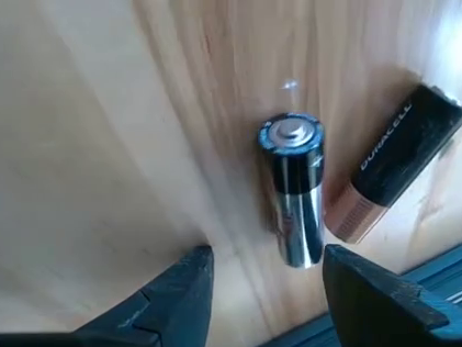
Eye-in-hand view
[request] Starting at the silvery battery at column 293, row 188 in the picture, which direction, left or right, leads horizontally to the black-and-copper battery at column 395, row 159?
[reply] right
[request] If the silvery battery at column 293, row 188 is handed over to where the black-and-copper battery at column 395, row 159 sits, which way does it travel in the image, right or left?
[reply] right
